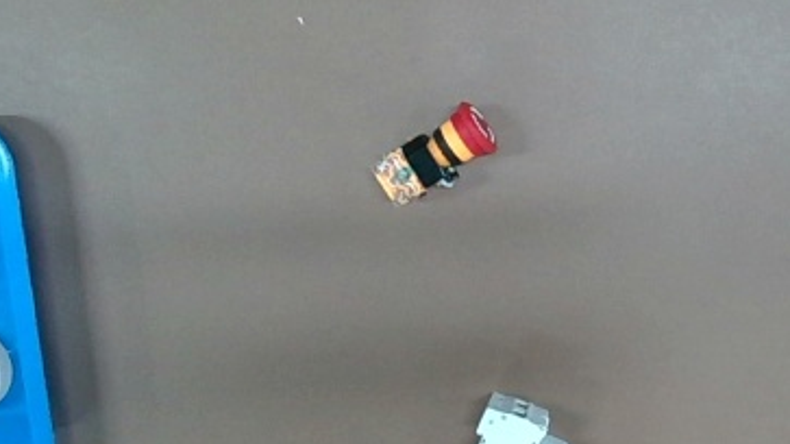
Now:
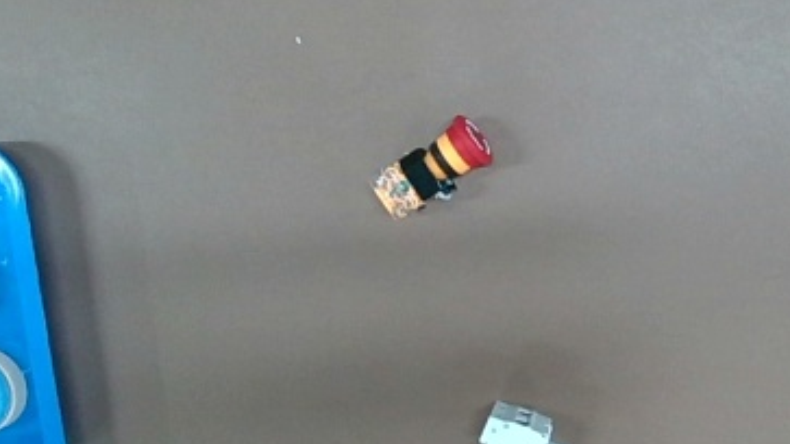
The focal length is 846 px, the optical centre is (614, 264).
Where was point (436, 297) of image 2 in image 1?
[435, 285]
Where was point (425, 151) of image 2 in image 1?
[428, 137]
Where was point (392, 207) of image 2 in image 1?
[394, 194]
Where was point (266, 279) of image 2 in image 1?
[262, 263]
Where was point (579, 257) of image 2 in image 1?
[581, 249]
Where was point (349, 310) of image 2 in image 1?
[346, 296]
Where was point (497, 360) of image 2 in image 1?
[495, 350]
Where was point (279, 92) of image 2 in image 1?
[280, 73]
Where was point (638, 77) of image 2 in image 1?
[646, 68]
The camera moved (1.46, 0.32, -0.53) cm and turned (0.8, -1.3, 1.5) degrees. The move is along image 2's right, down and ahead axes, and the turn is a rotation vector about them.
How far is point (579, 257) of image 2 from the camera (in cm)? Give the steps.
Same point in image 1: (581, 249)
Lens distortion: small
Corrected for the turn = (581, 249) rotated by (-0.8, 1.3, -1.5) degrees = (600, 261)
Parallax in x = 600 − 579 = 21 px
Pixels from centre = 600 − 614 = -14 px
Depth = (focal length × move right − pixels from centre × move ahead) ÷ parallax = (846 × 1.46 − (-14) × (-0.53)) ÷ 21 = (1235.16 − 7.42) ÷ 21 = 1227.74 ÷ 21 = 58.5 cm
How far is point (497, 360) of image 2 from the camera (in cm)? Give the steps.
Same point in image 1: (495, 350)
Lens distortion: small
Corrected for the turn = (495, 350) rotated by (-0.8, 1.3, -1.5) degrees = (517, 365)
Parallax in x = 517 − 497 = 20 px
Pixels from centre = 517 − 614 = -97 px
Depth = (focal length × move right − pixels from centre × move ahead) ÷ parallax = (846 × 1.46 − (-97) × (-0.53)) ÷ 20 = (1235.16 − 51.41) ÷ 20 = 1183.75 ÷ 20 = 59.2 cm
